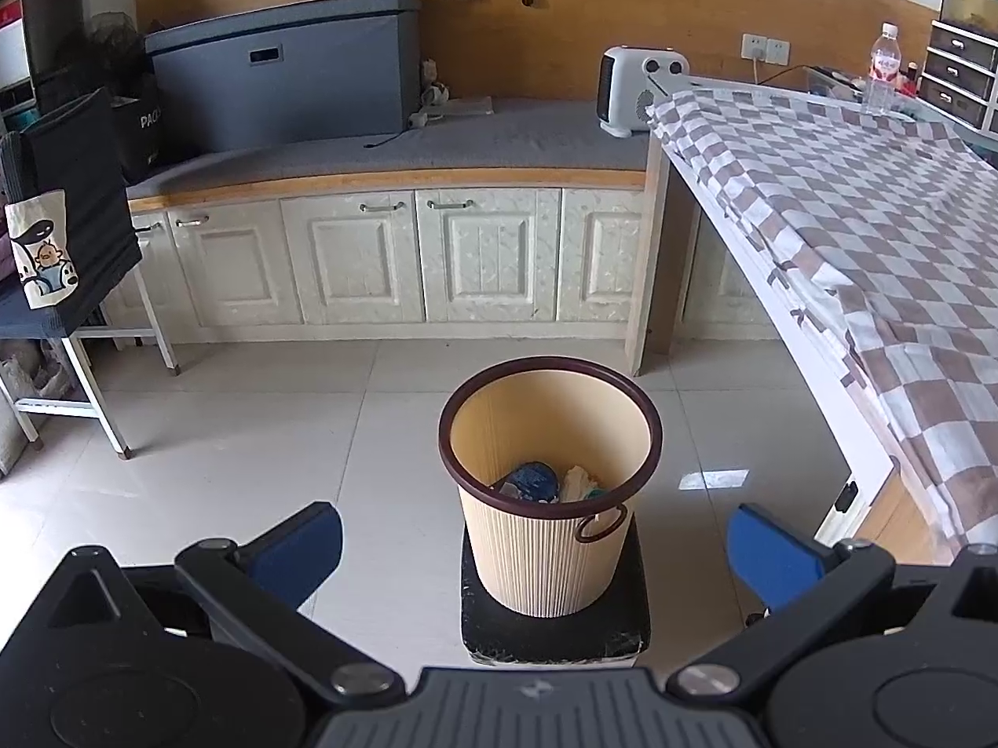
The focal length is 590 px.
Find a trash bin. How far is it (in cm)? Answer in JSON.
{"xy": [542, 559], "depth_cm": 61.8}
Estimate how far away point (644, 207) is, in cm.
127.7
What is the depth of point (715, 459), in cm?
126.2
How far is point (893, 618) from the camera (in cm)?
8.6
